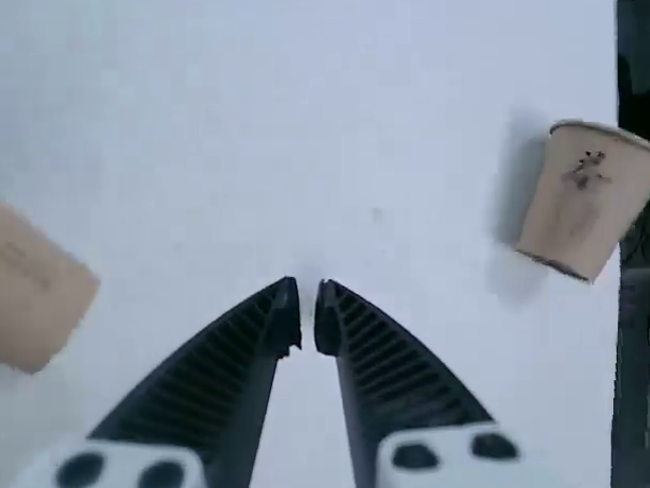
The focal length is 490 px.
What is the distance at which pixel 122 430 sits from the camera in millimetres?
84

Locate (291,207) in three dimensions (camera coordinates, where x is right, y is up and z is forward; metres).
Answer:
(-0.020, 0.022, 0.292)

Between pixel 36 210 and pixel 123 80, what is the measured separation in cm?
8.0

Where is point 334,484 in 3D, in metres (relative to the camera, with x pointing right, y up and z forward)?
(0.006, -0.152, 0.314)

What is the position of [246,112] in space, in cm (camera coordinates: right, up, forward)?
(-4.5, 7.5, 27.8)

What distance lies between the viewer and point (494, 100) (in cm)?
33.7

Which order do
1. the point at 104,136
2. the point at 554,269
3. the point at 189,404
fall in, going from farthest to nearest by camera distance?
the point at 554,269
the point at 104,136
the point at 189,404

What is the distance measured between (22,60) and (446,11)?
0.818 feet

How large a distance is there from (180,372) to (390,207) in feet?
0.761

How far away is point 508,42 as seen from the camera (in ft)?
1.106

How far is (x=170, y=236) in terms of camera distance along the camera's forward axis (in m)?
0.269

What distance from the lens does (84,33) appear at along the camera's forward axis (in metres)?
0.247

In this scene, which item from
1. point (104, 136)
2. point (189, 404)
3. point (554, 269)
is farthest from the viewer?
point (554, 269)

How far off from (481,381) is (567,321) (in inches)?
3.39

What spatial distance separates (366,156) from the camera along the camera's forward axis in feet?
1.005

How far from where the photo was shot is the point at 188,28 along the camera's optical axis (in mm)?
264

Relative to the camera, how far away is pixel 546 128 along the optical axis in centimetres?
35.4

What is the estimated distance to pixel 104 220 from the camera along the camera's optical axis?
258 millimetres

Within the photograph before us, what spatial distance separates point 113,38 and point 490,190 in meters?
0.251

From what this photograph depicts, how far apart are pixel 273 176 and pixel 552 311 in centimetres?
23.4

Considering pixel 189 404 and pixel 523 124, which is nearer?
pixel 189 404

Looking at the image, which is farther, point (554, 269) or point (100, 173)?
point (554, 269)

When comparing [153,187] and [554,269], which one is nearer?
[153,187]
